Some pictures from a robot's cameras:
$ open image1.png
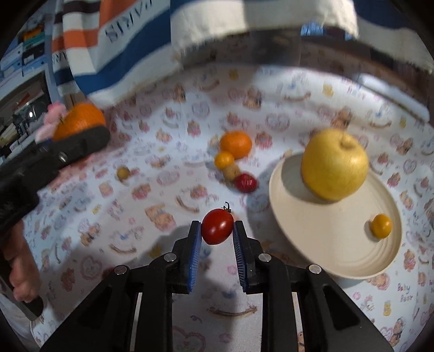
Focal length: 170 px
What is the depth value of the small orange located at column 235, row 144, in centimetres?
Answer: 23.8
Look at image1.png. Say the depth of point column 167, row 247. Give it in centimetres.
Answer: 15.8
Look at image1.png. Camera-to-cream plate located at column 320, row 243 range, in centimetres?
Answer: 13.7
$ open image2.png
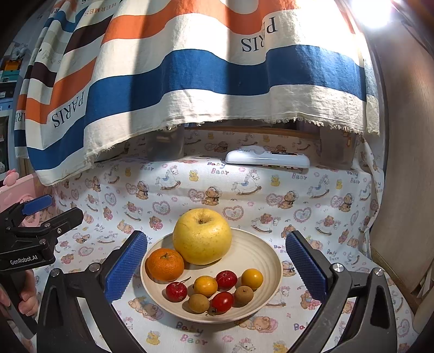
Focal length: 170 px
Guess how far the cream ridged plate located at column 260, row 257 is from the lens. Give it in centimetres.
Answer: 24.3
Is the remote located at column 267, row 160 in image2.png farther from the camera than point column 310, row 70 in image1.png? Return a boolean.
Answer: true
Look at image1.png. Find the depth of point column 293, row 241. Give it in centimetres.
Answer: 12.2
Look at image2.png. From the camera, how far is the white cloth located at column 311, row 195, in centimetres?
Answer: 26.0
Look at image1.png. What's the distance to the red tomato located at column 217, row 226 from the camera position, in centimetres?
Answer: 11.3
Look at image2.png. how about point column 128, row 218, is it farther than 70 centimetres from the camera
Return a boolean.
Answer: false
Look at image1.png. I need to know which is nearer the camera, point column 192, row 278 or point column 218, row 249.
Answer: point column 192, row 278
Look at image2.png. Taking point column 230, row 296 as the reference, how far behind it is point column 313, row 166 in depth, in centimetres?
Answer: 10.8
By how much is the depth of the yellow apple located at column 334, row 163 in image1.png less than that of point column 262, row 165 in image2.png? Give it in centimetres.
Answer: 12.5
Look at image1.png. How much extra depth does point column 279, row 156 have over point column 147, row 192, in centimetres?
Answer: 3.5
